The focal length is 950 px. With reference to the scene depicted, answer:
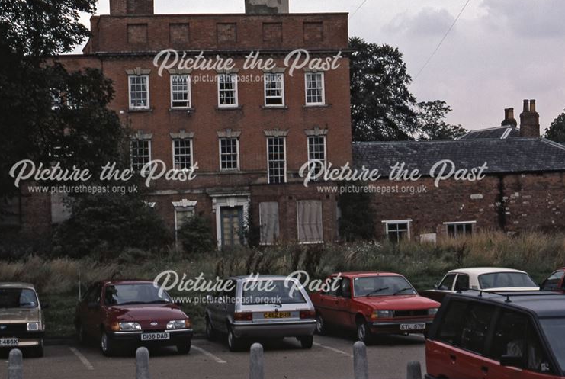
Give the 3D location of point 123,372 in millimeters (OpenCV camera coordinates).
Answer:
(-2988, 3448, 17843)

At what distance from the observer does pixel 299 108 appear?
5329cm

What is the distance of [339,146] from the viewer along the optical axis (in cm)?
5340

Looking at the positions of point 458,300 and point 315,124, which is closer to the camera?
point 458,300

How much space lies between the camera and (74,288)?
2988 cm

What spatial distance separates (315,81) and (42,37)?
100 ft

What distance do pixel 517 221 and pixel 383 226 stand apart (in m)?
7.71

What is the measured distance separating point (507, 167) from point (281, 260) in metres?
26.5

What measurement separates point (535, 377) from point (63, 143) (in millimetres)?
18895

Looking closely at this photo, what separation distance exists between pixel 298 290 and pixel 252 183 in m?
30.7

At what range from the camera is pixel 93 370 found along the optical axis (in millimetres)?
18274

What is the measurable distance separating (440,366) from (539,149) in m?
47.1

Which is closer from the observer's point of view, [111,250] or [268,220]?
[111,250]

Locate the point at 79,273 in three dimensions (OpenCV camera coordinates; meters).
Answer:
(-6.67, 2.76, 31.07)

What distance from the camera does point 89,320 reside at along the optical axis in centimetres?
2157

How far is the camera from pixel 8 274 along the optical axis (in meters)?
29.7

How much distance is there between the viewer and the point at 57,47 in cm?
2462

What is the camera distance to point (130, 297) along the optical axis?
2118 cm

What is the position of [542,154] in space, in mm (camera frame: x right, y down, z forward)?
(15101, -2043, 55728)

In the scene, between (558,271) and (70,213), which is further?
(70,213)

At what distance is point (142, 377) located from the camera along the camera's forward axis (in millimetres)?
12461

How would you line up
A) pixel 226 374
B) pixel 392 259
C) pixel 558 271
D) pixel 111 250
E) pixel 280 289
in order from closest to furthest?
pixel 226 374, pixel 280 289, pixel 558 271, pixel 392 259, pixel 111 250

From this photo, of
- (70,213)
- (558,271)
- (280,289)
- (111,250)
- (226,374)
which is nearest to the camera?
(226,374)
